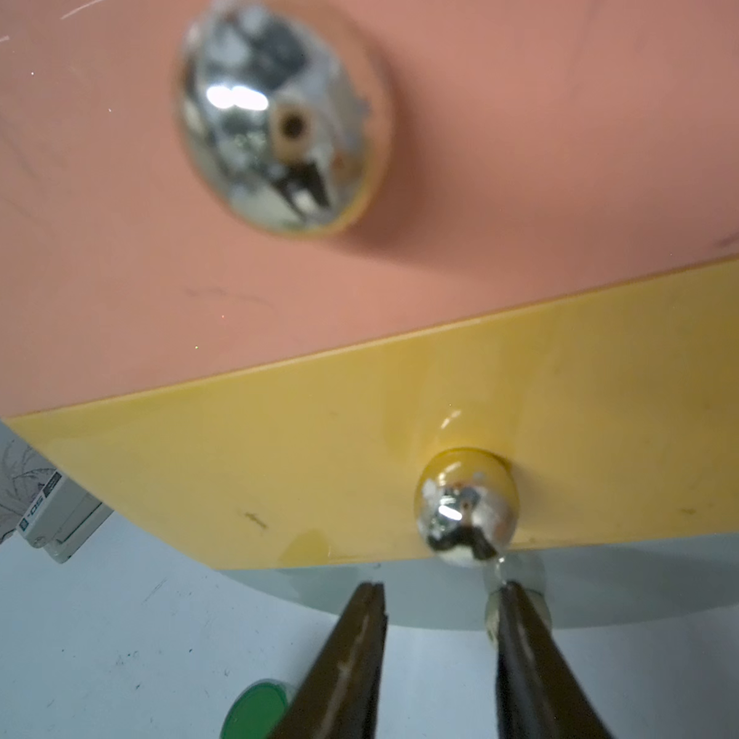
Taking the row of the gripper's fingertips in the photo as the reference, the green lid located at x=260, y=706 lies below it.
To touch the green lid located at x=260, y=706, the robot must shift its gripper 3 in to the left, 4 in down and 1 in forward.
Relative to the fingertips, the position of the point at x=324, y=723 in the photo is lower.
